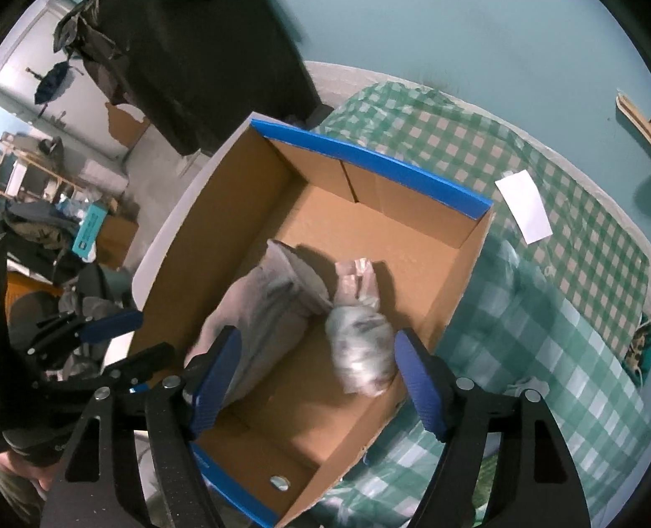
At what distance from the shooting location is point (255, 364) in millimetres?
231

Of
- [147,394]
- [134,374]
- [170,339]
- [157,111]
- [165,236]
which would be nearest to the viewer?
[147,394]

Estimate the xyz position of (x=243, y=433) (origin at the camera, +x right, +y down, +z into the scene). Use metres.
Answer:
(-0.094, 0.197, 0.241)

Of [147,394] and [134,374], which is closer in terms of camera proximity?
[147,394]

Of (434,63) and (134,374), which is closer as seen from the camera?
(134,374)

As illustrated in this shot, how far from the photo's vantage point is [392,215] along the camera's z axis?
261mm

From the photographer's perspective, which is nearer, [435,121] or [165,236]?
[165,236]

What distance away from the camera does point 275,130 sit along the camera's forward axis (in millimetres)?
211

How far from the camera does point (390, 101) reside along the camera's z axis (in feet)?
2.242

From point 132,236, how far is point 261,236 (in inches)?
69.42

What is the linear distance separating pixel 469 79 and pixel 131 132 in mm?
2787

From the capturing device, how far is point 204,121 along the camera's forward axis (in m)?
0.664

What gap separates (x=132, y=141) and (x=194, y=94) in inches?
84.39

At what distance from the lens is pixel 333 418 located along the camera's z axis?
23.9 cm

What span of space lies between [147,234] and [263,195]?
1619 mm

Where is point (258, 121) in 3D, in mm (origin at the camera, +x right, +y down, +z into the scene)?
(-63, -137, 213)

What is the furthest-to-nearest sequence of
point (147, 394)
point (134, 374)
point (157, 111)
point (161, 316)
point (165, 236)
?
point (157, 111) > point (165, 236) > point (161, 316) > point (134, 374) > point (147, 394)

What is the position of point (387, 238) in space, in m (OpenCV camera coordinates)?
(0.067, -0.027, 0.268)

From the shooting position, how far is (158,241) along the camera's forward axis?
14.47 inches

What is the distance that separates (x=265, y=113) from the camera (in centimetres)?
83.6

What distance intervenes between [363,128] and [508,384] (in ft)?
2.373

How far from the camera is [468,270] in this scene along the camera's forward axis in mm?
141

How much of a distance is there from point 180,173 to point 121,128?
4.168ft
